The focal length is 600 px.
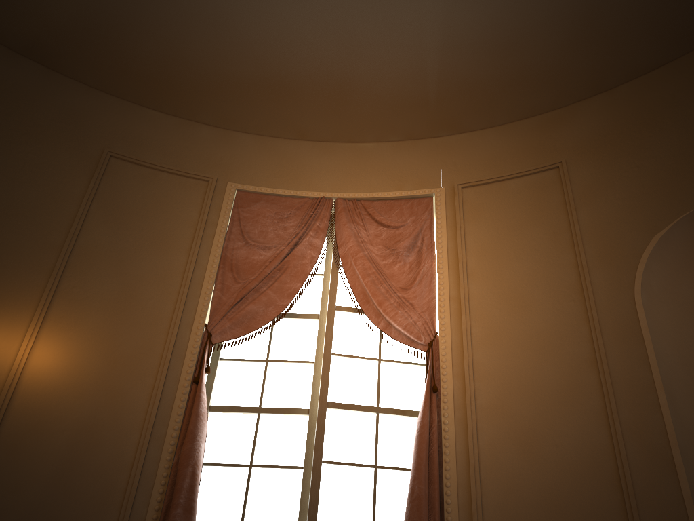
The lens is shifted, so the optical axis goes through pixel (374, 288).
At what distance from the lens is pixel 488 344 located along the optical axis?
320 cm

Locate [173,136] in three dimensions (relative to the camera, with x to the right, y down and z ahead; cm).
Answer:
(-135, -102, 405)

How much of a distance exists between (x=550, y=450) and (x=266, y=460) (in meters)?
1.45

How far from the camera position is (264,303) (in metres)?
3.45

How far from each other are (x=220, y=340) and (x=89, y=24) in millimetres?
2077

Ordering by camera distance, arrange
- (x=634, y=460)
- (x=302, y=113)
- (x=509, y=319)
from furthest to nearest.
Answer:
1. (x=302, y=113)
2. (x=509, y=319)
3. (x=634, y=460)

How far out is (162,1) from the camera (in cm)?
347

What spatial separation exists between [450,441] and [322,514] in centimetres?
72

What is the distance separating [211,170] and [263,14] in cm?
104

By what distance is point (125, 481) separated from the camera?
9.23 feet

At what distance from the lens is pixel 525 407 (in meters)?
2.95

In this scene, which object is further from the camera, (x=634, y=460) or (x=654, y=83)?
(x=654, y=83)

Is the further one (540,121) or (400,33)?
(540,121)

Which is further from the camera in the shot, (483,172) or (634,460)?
(483,172)

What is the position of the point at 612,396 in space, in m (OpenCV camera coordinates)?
(1.11, 0.50, 2.80)

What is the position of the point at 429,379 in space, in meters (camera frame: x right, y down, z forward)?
(0.28, 0.47, 3.13)

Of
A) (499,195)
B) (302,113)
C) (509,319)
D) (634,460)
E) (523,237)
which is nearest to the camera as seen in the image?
(634,460)

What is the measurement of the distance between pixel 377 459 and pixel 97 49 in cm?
301

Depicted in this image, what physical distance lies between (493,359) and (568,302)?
50 centimetres

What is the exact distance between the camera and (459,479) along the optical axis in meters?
2.84

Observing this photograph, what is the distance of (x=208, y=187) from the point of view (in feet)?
12.7

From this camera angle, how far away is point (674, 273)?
127 inches

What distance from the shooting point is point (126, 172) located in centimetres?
376
